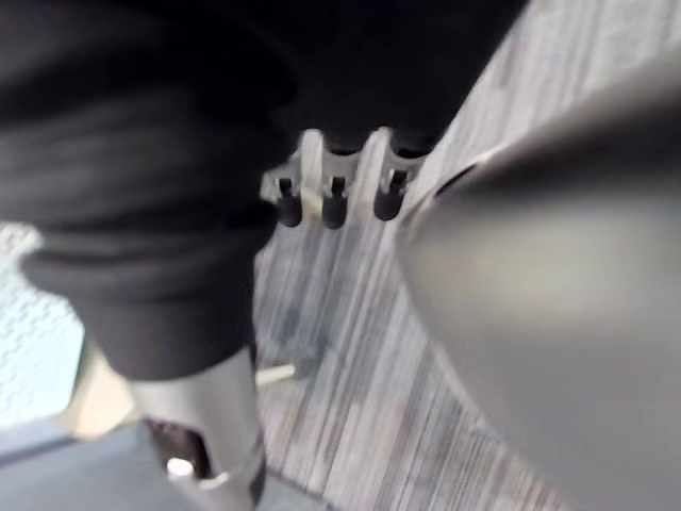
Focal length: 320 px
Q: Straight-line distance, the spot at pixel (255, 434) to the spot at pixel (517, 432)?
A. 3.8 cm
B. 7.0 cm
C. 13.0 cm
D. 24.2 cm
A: B.
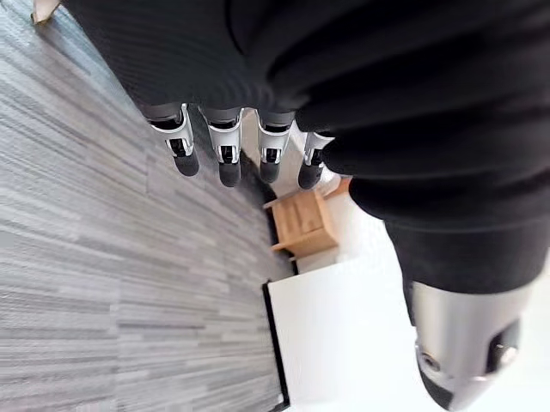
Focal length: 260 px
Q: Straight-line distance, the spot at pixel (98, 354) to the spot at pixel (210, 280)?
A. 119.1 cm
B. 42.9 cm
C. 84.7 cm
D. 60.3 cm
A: B.
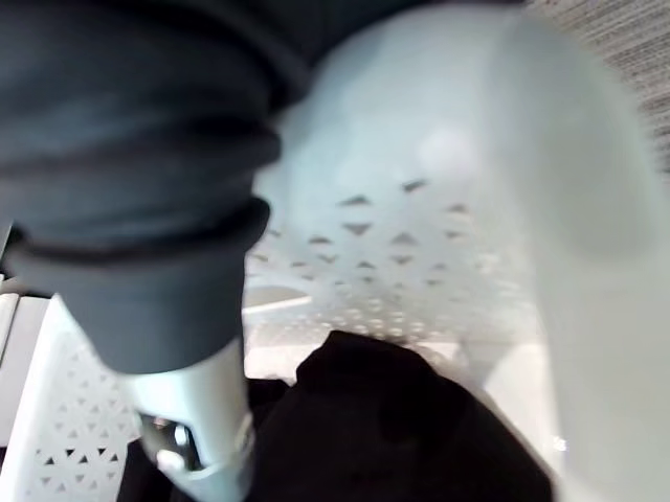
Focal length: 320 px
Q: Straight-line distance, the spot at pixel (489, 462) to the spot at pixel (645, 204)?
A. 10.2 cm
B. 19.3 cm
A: A.
